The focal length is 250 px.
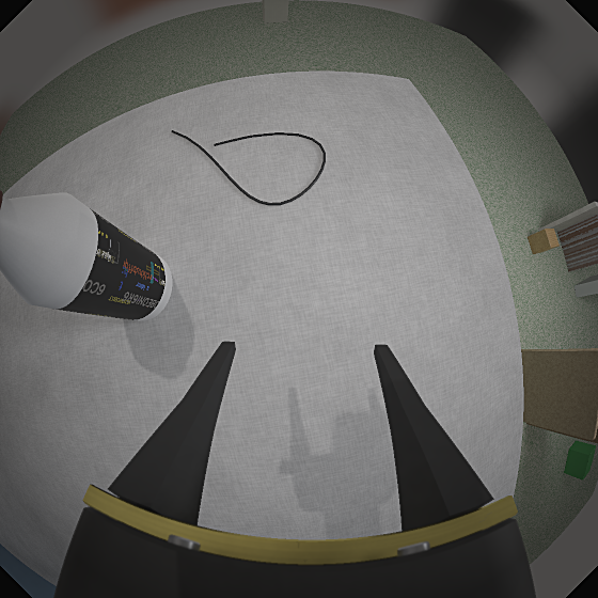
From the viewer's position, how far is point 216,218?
0.718 feet

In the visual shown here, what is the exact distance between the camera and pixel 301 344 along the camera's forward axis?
0.207 m

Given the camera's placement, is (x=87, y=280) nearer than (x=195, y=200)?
Yes

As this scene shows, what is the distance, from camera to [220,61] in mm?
1406

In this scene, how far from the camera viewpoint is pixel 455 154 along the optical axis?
0.253 m

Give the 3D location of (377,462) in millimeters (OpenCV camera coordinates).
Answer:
(75, 157, 195)

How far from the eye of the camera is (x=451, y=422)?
0.204 m

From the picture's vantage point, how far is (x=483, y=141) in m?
1.439

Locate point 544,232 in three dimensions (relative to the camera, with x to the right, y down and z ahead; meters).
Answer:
(1.793, -0.488, 1.143)

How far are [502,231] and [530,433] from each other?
1553 millimetres

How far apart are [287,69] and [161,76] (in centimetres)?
116.8

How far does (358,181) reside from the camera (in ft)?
0.766

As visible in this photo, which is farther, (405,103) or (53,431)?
(405,103)

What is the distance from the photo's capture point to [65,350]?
189mm

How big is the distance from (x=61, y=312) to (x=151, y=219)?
158 mm

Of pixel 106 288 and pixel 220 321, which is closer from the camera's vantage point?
pixel 106 288

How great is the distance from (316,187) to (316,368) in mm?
171

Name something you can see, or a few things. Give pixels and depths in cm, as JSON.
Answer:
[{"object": "bottle", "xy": [78, 260], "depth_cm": 8.9}]
